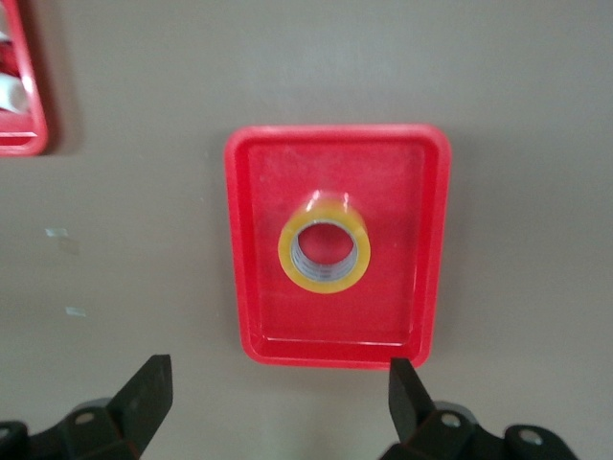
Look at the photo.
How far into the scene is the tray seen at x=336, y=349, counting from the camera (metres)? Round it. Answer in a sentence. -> The depth of the tray seen at x=336, y=349 is 0.54 m.
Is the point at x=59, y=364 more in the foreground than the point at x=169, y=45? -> no
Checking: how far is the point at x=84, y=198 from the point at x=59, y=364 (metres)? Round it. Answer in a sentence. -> In the real scene, the point at x=84, y=198 and the point at x=59, y=364 are separated by 0.31 m, point to point.
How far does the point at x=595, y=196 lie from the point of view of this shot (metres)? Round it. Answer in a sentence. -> The z-distance from the camera to the point at x=595, y=196 is 0.44 m.
